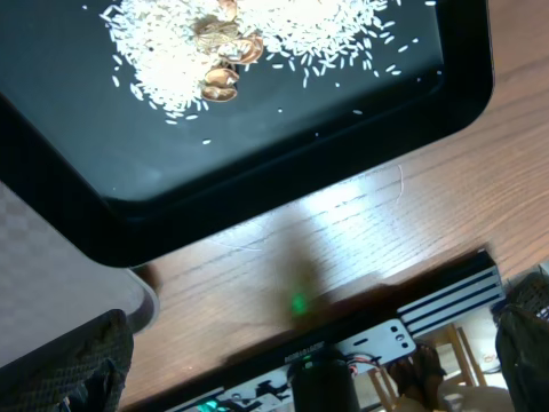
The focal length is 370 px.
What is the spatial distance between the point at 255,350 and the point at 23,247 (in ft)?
0.78

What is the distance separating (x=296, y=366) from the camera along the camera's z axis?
37.4cm

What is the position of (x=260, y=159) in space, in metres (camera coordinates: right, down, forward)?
(-0.009, -0.032, 0.262)

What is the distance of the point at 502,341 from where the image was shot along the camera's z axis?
8.5 centimetres

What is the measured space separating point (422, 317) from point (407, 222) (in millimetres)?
111

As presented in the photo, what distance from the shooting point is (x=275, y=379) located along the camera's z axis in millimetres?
381

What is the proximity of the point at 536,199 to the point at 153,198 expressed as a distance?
0.32m

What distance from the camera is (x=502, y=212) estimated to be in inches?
12.44

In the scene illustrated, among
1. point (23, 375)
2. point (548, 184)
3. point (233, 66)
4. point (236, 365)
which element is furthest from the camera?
point (236, 365)

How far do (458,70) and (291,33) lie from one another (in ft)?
0.35

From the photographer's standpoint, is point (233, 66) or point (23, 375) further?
point (233, 66)

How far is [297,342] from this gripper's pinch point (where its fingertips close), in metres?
0.31

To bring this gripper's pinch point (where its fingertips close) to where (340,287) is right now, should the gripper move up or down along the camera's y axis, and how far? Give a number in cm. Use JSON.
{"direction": "down", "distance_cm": 4.5}

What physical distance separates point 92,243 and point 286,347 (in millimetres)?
229

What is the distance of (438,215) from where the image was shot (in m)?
0.31

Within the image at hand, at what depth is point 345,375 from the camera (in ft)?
1.14

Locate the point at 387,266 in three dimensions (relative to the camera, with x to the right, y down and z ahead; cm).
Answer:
(10.7, 5.7, 34.3)

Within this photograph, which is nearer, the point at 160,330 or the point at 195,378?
the point at 160,330

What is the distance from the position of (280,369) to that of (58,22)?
0.34 m

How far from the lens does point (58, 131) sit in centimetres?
23.9

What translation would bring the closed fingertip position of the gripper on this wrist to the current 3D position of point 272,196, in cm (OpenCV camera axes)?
(-0.9, -4.1, 15.0)

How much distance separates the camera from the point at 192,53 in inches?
8.36

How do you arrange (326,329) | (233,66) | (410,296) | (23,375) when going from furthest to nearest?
(326,329)
(410,296)
(233,66)
(23,375)

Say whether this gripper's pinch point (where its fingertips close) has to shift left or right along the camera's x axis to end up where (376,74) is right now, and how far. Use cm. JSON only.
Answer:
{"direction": "right", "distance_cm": 5.7}

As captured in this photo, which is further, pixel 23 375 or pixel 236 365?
pixel 236 365

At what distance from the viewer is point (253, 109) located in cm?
23.9

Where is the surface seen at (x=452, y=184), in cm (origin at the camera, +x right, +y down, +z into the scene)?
(14.6, -1.7, 29.2)
